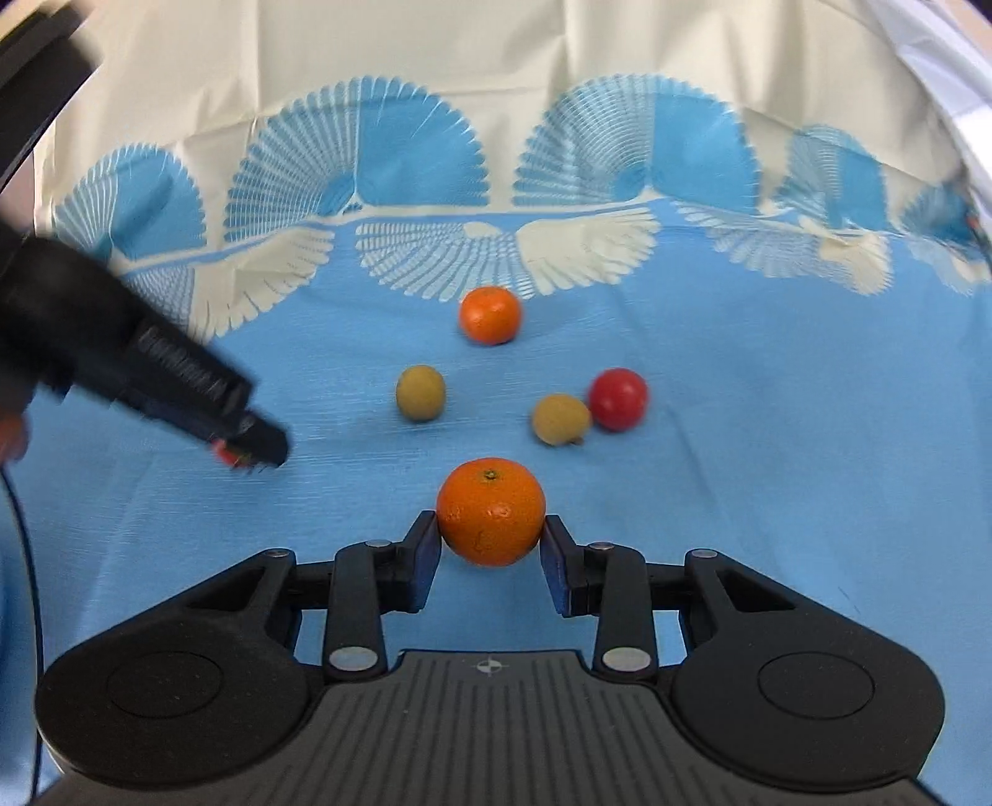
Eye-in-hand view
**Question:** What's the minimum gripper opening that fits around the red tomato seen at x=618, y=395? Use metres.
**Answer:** 0.028

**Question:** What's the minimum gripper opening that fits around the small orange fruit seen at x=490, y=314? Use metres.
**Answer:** 0.037

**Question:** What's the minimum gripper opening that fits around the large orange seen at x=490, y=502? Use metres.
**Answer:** 0.031

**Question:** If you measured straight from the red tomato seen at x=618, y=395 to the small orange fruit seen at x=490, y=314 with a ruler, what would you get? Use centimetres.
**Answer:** 9.1

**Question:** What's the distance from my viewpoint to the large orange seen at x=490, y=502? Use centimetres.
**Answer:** 12.6

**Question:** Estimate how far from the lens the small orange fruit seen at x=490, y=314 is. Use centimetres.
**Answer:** 26.1

